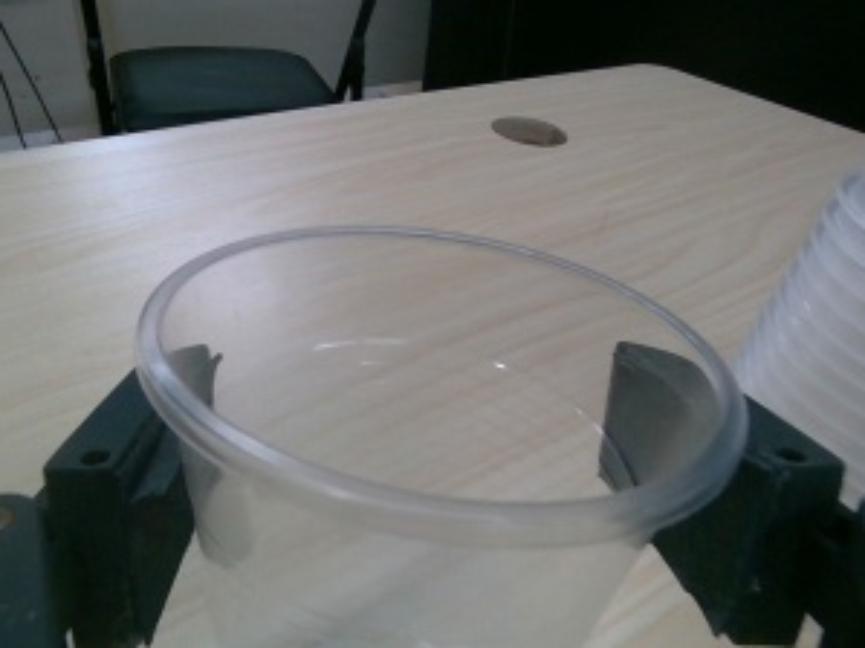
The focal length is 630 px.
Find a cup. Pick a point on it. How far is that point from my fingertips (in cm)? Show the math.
Where the fingertips would meet: at (404, 389), depth ≈ 11.4 cm
Cup: at (420, 533), depth ≈ 5.7 cm
Ahead = object depth − fingertip depth = 5.7 − 11.4 = -5.7 cm
Right of the fingertips ≈ -0.3 cm
Down from the fingertips ≈ 0.9 cm
Straight-line distance = √(ahead² + right² + down²) = √((-5.7)² + (-0.3)² + 0.9²) = 5.8 cm
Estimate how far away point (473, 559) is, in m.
0.061
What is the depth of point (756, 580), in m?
0.073
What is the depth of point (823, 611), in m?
0.068
